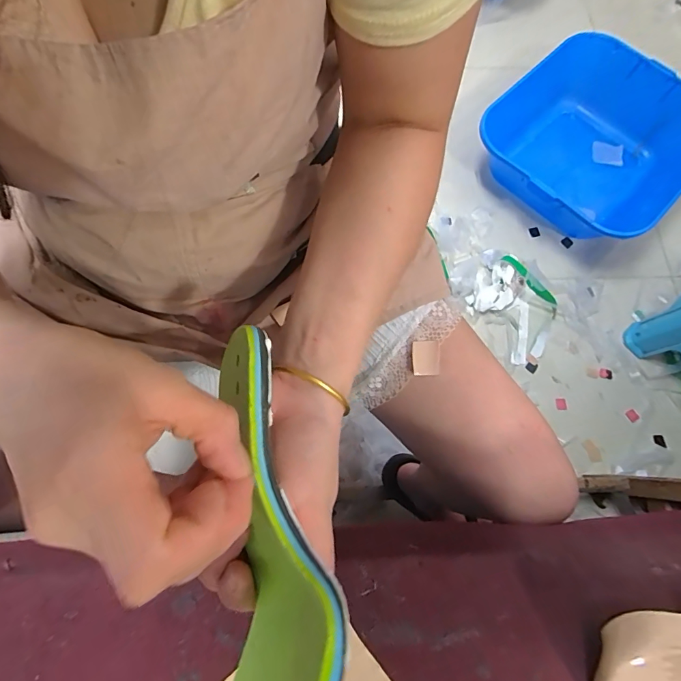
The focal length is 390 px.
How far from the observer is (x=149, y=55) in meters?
0.13

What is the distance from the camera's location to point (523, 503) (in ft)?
1.05

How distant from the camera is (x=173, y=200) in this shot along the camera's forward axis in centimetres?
21.0

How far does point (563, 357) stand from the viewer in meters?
1.03

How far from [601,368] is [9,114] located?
1187 mm

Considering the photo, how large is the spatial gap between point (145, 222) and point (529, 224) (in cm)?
113.7

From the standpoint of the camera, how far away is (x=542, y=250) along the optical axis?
112.5 centimetres

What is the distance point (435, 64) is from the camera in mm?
215

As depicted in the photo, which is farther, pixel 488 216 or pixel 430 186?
pixel 488 216

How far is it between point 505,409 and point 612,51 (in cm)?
140.4

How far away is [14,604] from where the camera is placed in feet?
0.80

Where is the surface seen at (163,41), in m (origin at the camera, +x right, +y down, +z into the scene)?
(-0.058, -0.098, 0.129)

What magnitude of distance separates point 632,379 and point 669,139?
668 millimetres

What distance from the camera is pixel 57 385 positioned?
13.8cm

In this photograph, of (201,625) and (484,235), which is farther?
(484,235)

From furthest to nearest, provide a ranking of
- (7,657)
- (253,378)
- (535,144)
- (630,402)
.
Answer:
(535,144), (630,402), (7,657), (253,378)

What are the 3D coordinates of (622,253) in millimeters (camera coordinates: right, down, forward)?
(795, -245, 1102)

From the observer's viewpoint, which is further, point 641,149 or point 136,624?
point 641,149

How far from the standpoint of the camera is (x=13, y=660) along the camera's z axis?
23.6 centimetres

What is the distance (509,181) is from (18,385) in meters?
1.21

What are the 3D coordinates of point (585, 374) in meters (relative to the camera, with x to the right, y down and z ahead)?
(0.636, 0.089, 1.015)

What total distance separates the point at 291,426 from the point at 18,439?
4.38 inches

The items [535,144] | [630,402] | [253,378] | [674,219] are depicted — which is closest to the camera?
[253,378]
